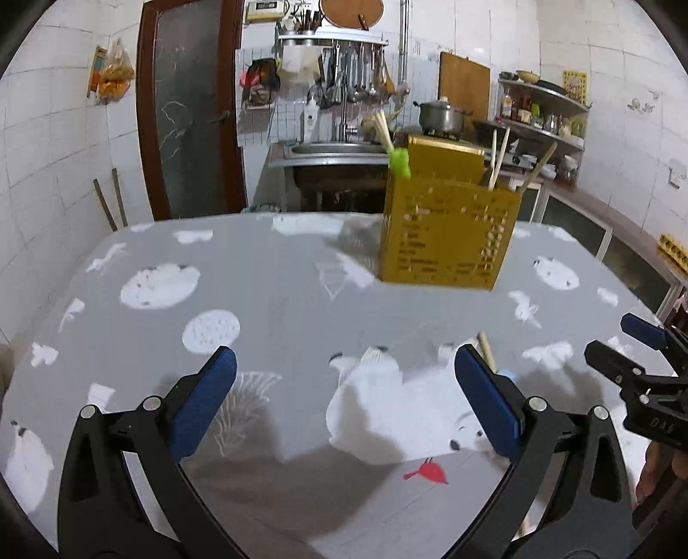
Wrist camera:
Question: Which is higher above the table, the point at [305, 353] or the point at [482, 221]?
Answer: The point at [482, 221].

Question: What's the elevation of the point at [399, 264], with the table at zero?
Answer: About 2.2 cm.

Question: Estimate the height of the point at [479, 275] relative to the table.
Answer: About 1.6 cm.

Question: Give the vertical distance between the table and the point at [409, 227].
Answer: About 6.8 cm.

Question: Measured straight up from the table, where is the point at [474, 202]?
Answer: About 10.5 cm.

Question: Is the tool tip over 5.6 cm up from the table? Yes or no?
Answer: Yes.

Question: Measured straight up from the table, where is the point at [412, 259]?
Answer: About 3.0 cm.

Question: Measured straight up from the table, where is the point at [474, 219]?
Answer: About 8.7 cm.

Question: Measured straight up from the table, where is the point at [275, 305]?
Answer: About 0.0 cm.

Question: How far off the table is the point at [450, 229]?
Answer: About 7.1 cm.

